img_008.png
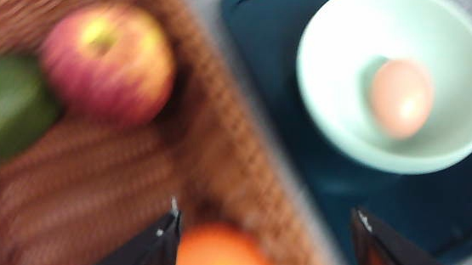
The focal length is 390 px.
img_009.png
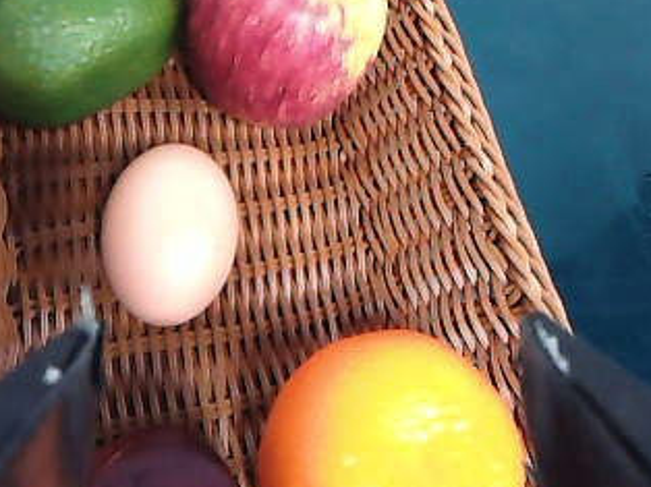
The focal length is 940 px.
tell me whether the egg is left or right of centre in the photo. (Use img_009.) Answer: left
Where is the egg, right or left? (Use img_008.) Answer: right
